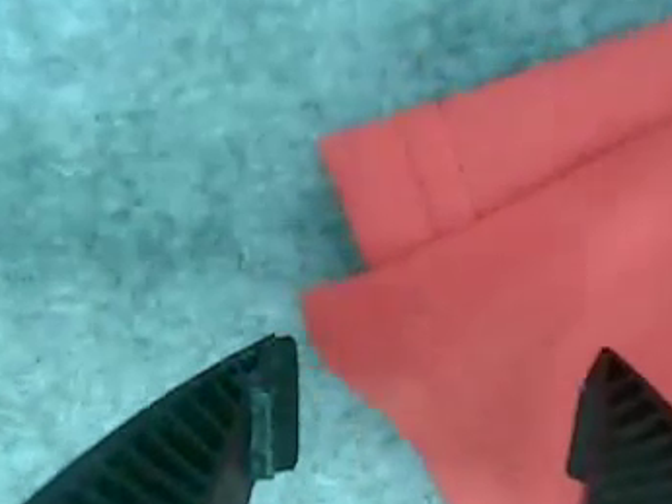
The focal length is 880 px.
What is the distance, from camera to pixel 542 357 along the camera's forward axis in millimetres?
142

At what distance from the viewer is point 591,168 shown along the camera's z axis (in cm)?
12.5

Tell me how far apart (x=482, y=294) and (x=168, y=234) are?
50mm

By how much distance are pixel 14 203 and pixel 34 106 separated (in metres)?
0.017

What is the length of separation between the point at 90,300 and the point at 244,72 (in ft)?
0.157

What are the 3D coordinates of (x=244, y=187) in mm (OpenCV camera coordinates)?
(-14, -10, 131)

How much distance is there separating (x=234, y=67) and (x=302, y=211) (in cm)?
2.4

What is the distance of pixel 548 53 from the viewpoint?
118 millimetres

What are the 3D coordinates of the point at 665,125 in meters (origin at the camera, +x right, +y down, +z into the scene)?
(0.046, -0.018, 0.122)

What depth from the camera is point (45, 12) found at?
0.117 meters

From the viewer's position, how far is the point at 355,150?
126mm

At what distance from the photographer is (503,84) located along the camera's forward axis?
120 mm

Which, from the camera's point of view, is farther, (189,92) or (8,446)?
(8,446)

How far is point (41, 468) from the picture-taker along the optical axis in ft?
0.538

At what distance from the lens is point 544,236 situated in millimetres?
131

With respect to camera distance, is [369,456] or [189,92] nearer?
[189,92]

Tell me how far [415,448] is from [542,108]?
66mm

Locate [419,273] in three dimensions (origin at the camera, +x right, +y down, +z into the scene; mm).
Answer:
(13, 3, 135)

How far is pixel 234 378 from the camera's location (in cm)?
12.2

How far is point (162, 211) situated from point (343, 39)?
3.9cm
